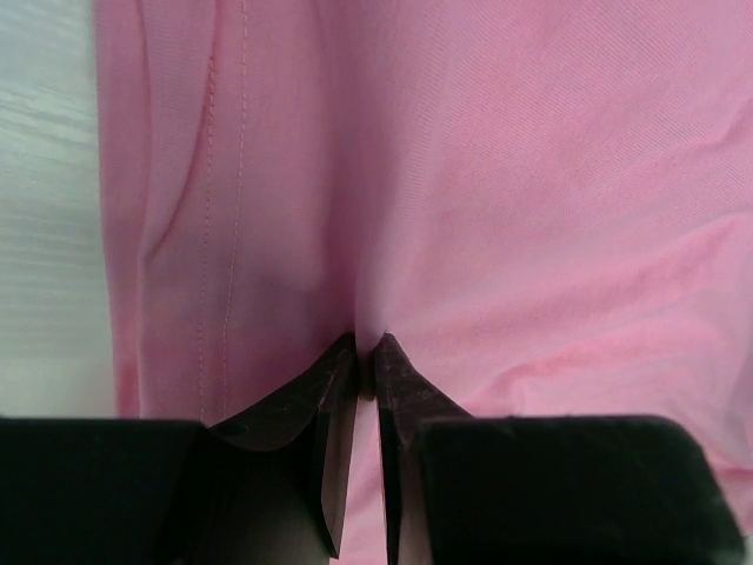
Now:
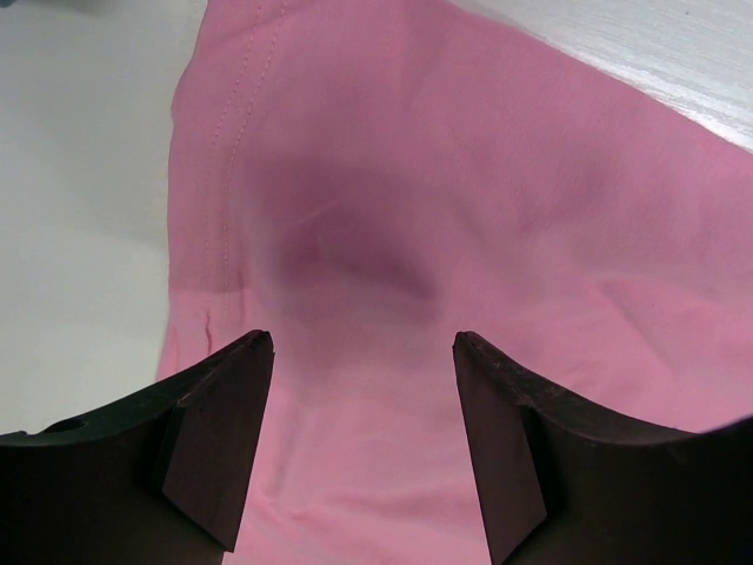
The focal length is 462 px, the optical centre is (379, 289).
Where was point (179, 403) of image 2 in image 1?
on the gripper
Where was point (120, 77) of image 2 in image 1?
out of view
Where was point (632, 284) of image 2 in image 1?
out of view
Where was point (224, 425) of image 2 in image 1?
on the gripper
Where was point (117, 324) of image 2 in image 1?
out of view
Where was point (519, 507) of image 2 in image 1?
on the gripper
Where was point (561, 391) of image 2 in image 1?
on the gripper
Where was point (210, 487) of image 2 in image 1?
on the gripper
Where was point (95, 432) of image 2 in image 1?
on the gripper
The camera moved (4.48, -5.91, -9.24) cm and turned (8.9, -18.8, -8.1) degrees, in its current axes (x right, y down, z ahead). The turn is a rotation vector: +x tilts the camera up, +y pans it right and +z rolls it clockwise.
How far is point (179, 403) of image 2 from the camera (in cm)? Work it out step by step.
In image 1: it moves with the camera, so can't triangulate
Estimated depth: about 8.7 cm
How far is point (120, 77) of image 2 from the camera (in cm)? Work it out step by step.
In image 1: out of view, so can't triangulate
Estimated depth: about 14.1 cm
